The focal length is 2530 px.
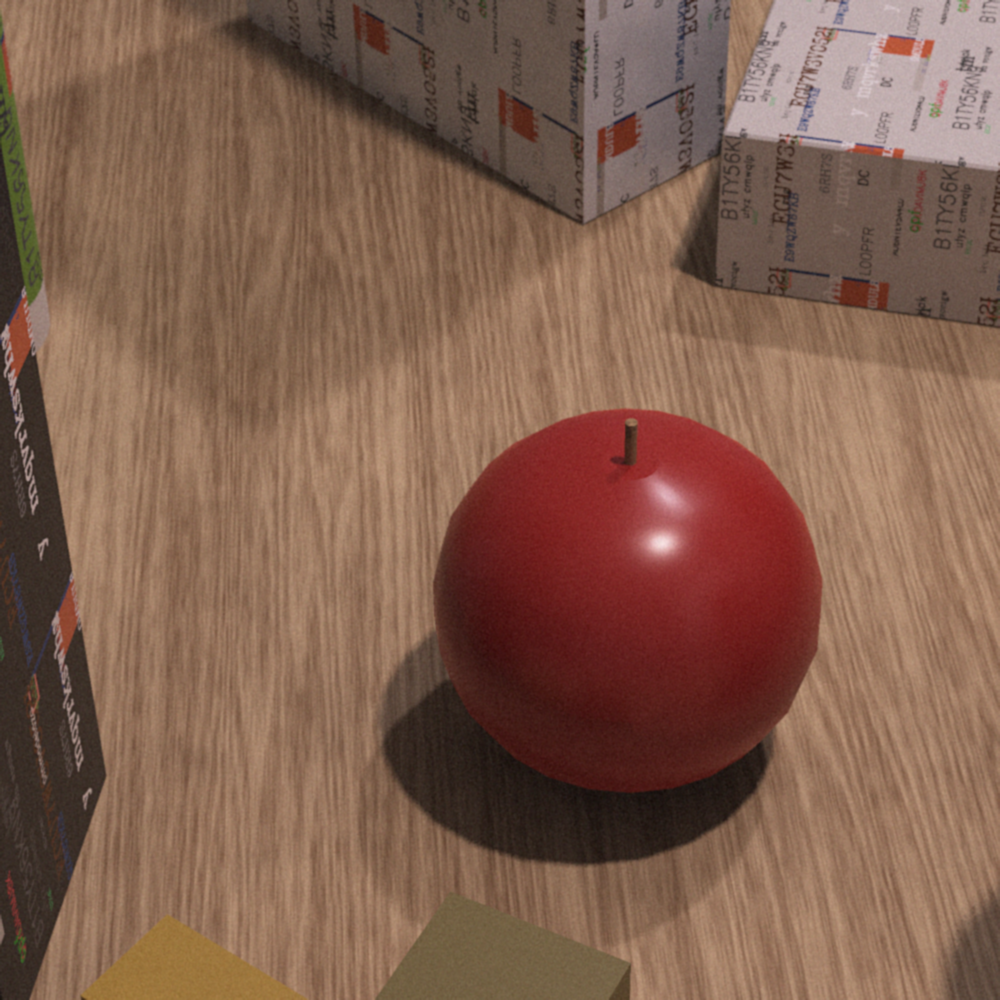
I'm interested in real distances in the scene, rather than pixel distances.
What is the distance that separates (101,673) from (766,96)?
23.7cm

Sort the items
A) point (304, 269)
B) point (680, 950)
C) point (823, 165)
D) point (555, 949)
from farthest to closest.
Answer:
point (304, 269) → point (823, 165) → point (680, 950) → point (555, 949)

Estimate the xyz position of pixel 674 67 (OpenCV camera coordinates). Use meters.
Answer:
(0.049, -0.120, 0.705)

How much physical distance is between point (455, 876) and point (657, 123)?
26.5 cm

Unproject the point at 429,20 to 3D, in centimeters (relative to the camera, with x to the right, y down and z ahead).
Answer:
(-2.0, -13.7, 72.5)

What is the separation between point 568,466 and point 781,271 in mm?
184

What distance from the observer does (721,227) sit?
26.59 inches

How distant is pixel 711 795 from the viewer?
0.546 meters

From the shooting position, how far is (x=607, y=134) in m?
0.699

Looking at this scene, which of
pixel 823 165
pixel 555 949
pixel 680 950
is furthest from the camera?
pixel 823 165

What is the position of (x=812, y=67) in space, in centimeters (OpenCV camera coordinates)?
(8.4, -11.6, 68.0)

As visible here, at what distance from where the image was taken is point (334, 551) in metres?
0.608

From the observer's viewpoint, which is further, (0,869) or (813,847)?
(813,847)

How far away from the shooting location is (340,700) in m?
0.570

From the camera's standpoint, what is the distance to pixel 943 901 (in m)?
0.522

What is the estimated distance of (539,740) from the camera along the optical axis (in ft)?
1.686

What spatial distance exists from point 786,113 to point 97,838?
26.7cm

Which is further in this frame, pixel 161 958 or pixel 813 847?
pixel 813 847

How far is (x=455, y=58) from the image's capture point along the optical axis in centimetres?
72.3

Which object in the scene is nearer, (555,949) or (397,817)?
(555,949)

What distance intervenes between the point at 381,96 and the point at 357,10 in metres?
0.027

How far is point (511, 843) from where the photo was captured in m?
0.536

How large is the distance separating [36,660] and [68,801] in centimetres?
4.3
